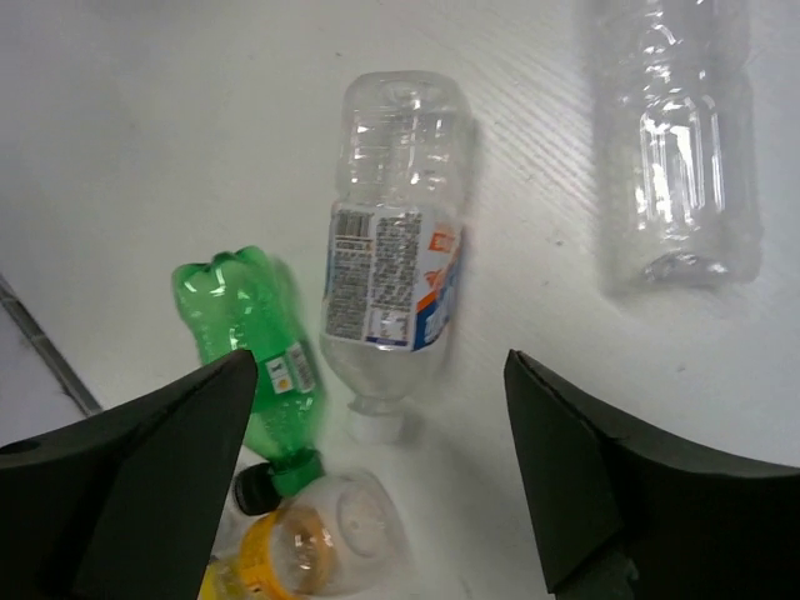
Imagine a barrier running down the left edge of the frame. Which would be nearer to it sideways, the green bottle at (238, 299) or the labelled bottle at (404, 171)? Answer: The green bottle
If the arm must grab whichever item is horizontally nearer the right edge of the image, which does it take, the green bottle at (238, 299) or the labelled bottle at (404, 171)? Answer: The labelled bottle
